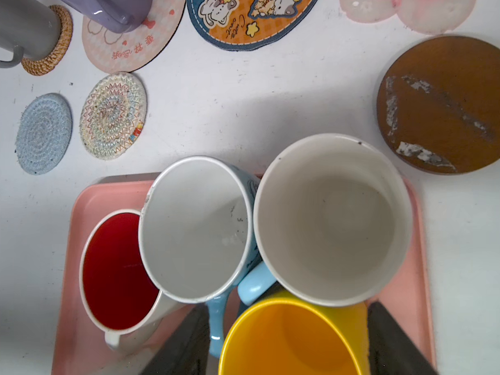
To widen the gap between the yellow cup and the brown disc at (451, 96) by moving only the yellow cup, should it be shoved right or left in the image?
left
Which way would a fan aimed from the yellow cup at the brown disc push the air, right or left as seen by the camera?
right
